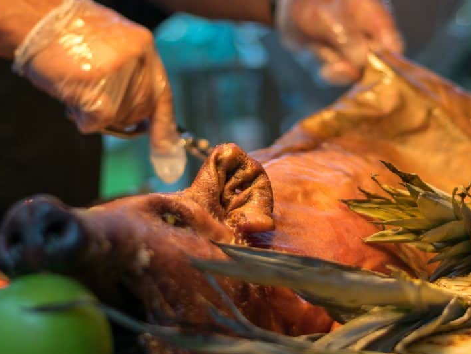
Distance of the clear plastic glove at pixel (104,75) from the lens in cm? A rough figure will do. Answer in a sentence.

From the look of it, the clear plastic glove at pixel (104,75) is 98 cm from the camera.

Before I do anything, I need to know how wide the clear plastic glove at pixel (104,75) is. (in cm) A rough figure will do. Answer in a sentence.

The clear plastic glove at pixel (104,75) is roughly 10 cm across.

